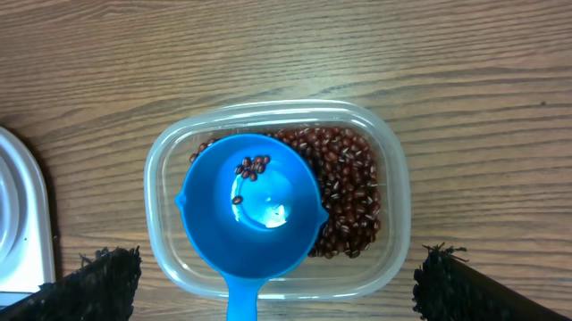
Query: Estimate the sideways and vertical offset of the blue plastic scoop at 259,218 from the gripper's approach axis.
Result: Left: 19 mm, then down: 62 mm
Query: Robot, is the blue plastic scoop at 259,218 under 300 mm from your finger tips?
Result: Yes
